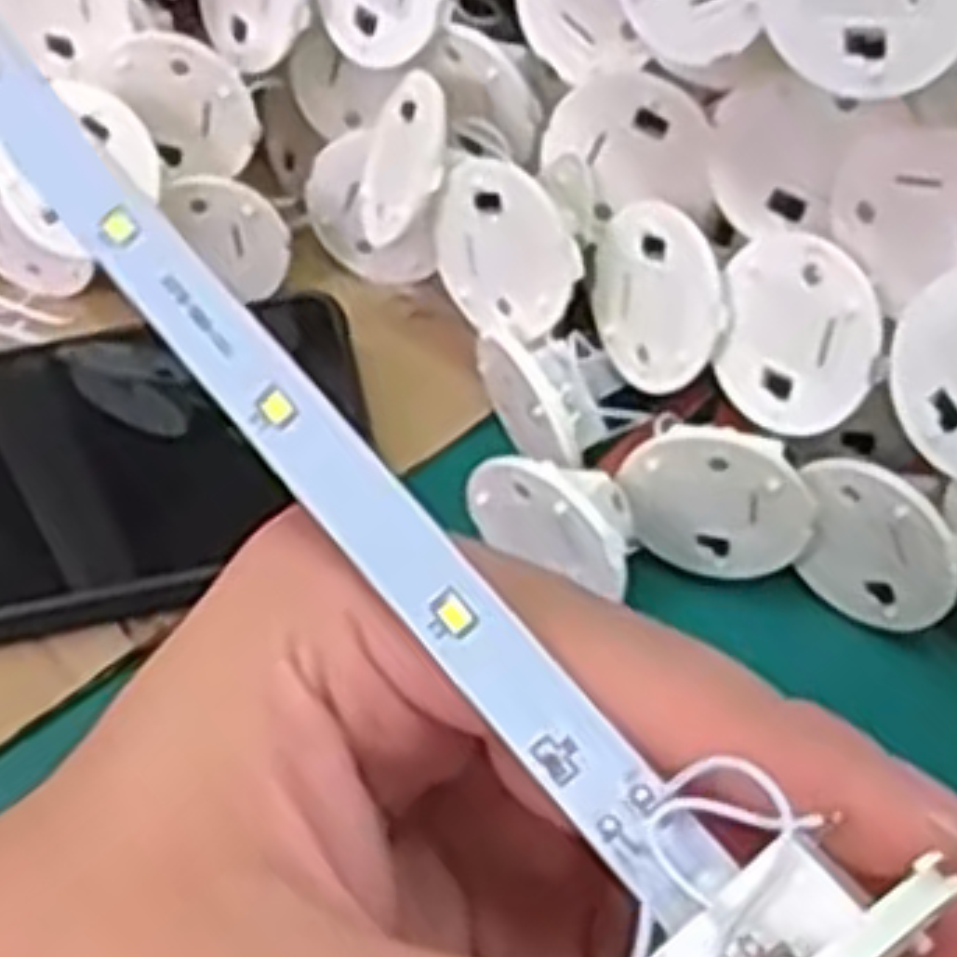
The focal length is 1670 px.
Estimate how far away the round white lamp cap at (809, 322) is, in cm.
32.4
